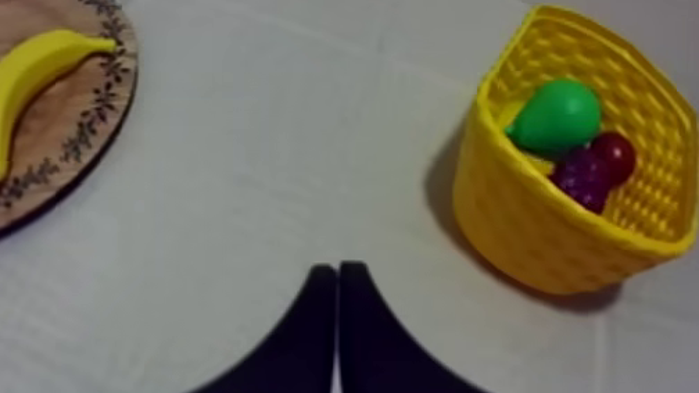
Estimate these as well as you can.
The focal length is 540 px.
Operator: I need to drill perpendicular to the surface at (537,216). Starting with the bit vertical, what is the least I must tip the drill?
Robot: 80°
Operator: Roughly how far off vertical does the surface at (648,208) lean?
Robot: 15°
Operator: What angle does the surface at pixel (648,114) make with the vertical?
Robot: 8°
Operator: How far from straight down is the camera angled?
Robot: 36°
